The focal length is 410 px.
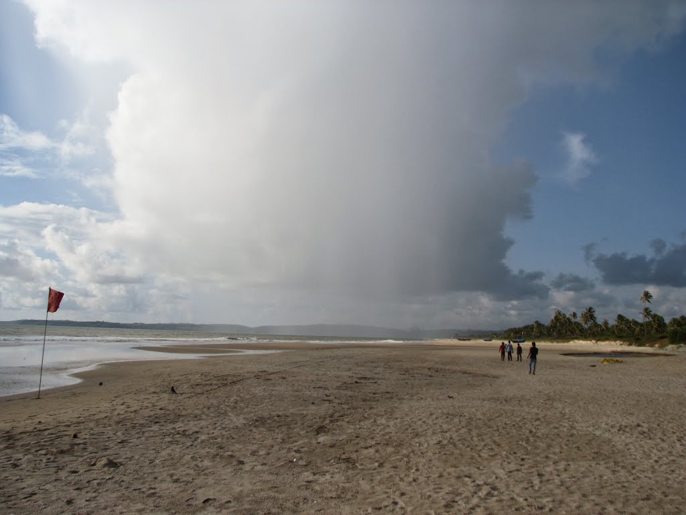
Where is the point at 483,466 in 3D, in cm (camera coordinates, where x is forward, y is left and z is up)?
(914, -315, -469)

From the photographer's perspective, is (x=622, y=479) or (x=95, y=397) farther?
(x=95, y=397)

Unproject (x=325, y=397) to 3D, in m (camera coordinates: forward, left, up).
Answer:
(17.58, 0.74, -6.04)

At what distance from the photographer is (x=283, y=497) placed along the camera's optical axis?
24.2ft

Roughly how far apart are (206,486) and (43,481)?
3.18m

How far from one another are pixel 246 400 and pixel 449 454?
9.40 meters

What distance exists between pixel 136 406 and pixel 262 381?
7.66 meters

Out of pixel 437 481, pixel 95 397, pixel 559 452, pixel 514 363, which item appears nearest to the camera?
pixel 437 481

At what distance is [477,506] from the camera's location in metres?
6.98

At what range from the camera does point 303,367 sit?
31062 millimetres

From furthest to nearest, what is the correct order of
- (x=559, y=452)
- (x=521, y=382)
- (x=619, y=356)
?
1. (x=619, y=356)
2. (x=521, y=382)
3. (x=559, y=452)

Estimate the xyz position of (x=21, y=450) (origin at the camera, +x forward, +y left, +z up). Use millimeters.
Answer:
(9734, 7689, -4626)

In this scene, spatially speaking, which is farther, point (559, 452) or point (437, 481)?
point (559, 452)

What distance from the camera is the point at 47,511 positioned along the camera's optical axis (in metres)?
6.62

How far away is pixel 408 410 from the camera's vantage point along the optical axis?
15156 mm

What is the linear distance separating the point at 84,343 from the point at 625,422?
72.8 metres

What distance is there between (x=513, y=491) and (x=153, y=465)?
753 centimetres

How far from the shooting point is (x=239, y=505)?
6.99m

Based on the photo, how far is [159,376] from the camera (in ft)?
81.6

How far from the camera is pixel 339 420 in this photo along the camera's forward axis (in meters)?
13.4

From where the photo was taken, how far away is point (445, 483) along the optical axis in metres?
8.05

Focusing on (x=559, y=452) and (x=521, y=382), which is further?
(x=521, y=382)

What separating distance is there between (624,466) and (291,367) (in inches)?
928
